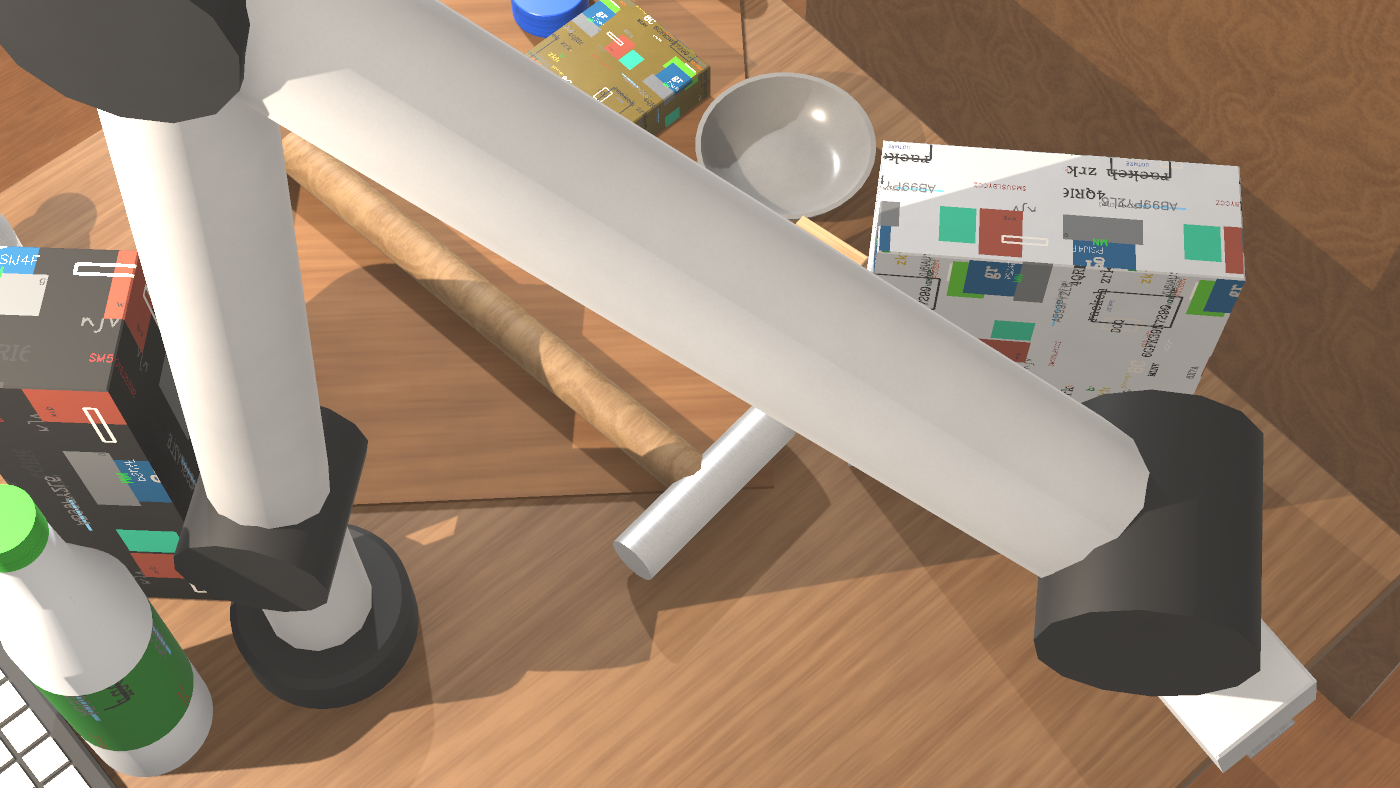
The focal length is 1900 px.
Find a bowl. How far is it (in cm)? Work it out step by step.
Pixel: (788, 142)
Edges: (720, 94), (862, 184)
Apparent span = √((862 - 720)² + (184 - 94)²) = 168 px
Real span ≈ 9.8 cm
Depth = focal length × real span / apparent span = 1900 × 9.8 / 168 = 110.8 cm
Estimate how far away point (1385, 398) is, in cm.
130.7
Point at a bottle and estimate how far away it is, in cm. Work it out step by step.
Pixel: (96, 646)
Edges: (30, 678), (137, 584)
Apparent span = √((137 - 30)² + (678 - 584)²) = 142 px
Real span ≈ 5.8 cm
Depth = focal length × real span / apparent span = 1900 × 5.8 / 142 = 77.6 cm
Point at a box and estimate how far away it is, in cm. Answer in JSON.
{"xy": [94, 409], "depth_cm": 78.5}
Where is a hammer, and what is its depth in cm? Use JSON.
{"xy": [557, 369], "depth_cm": 99.9}
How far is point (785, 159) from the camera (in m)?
1.09
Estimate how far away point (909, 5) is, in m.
1.48
